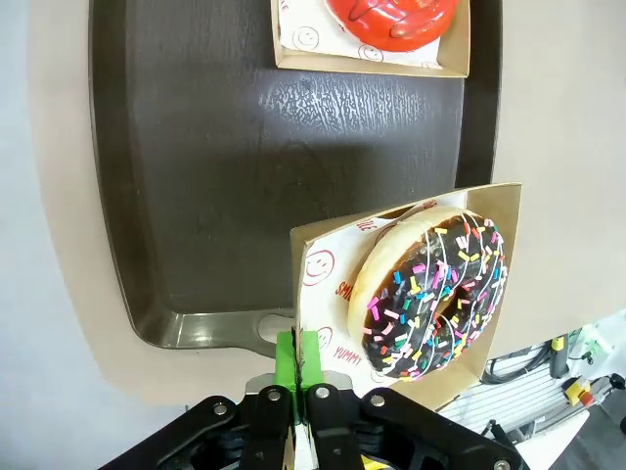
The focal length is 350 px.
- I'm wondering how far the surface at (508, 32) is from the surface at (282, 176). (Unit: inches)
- 9.0 inches
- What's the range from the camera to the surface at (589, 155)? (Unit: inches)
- 11.6 inches
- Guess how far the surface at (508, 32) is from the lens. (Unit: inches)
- 9.1 inches
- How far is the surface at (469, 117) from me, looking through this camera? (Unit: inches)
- 9.8 inches
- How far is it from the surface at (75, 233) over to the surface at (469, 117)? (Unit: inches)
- 12.8 inches
